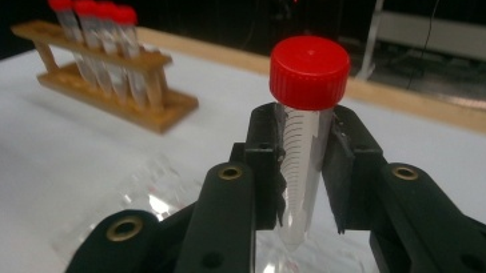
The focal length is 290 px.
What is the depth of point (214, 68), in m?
0.469
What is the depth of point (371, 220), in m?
0.077
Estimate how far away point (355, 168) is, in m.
0.071
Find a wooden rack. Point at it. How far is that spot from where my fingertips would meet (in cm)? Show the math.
Where the fingertips would meet: pixel (294, 135), depth ≈ 11.2 cm
Wooden rack: pixel (171, 103), depth ≈ 35.9 cm
Ahead = object depth − fingertip depth = 35.9 − 11.2 = 24.7 cm
Right of the fingertips ≈ -13.3 cm
Down from the fingertips ≈ -2.1 cm
Straight-line distance = √(ahead² + right² + down²) = √(24.7² + (-13.3)² + (-2.1)²) = 28.1 cm
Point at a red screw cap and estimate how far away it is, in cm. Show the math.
Location: (310, 64)
Opposite edges: (270, 73), (347, 73)
Apparent size = 347 − 270 = 77 px
Physical size ≈ 1.7 cm
Distance from the camera = focal length × physical size / apparent size = 290 × 1.7 / 77 = 6.4 cm
